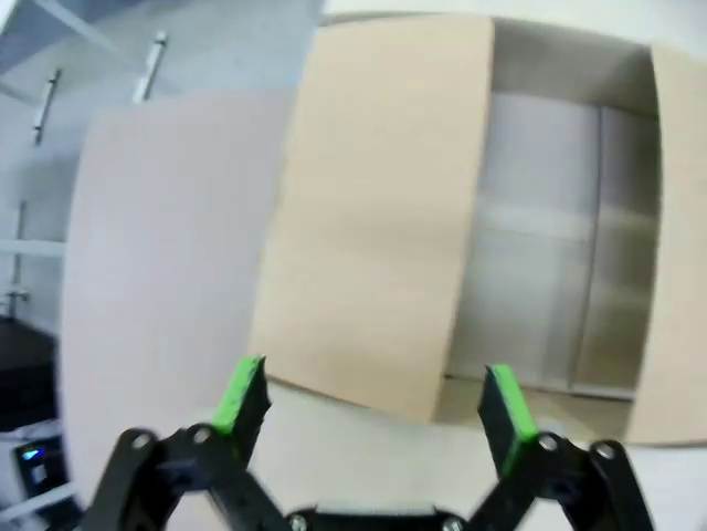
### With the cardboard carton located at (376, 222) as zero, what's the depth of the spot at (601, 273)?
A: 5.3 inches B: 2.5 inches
B

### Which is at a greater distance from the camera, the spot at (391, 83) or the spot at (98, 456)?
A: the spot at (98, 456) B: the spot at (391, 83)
A

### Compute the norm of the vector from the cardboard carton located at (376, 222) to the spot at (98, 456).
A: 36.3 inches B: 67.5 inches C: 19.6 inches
C

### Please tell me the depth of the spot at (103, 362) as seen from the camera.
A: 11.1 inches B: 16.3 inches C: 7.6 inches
B

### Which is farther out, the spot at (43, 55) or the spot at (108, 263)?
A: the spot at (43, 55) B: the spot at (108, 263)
A

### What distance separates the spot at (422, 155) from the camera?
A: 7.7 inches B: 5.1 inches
A

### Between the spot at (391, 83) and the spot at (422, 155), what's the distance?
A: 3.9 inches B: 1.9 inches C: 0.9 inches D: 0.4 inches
B

